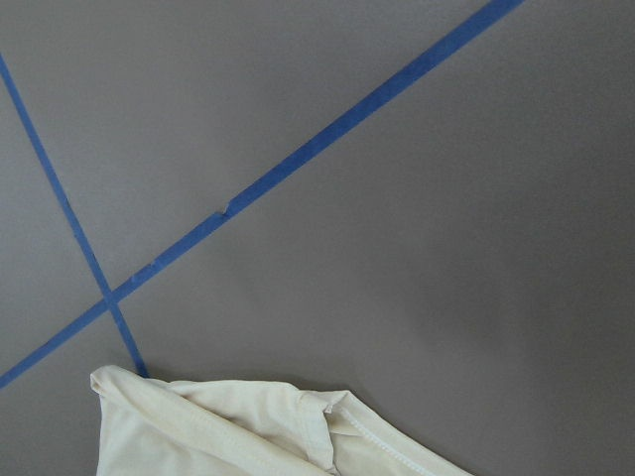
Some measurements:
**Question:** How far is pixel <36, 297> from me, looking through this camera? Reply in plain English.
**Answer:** Estimated at 39.3 centimeters.

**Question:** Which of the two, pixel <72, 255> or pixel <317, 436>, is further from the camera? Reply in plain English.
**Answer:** That's pixel <72, 255>.

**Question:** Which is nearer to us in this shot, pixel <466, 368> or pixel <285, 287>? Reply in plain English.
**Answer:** Closer: pixel <466, 368>

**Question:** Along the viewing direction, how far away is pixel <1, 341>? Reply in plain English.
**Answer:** Maybe 42.0 centimeters.

